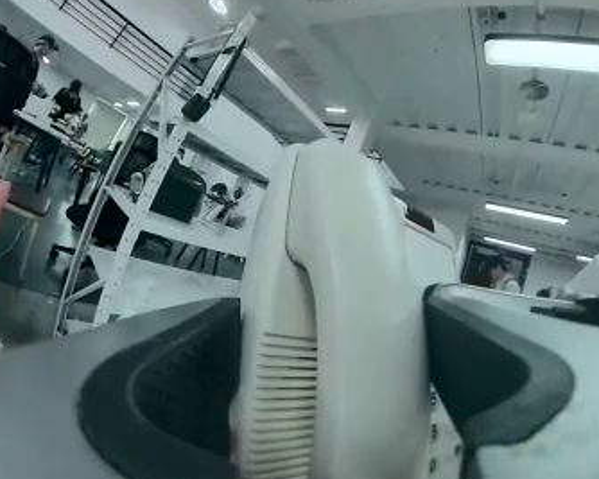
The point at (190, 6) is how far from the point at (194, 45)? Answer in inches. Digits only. 258.8
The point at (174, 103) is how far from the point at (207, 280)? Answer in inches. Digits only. 246.9
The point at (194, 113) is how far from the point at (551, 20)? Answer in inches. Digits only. 82.9
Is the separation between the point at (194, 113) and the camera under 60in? Yes
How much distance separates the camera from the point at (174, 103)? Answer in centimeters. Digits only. 620.8
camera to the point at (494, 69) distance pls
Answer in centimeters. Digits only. 150.2
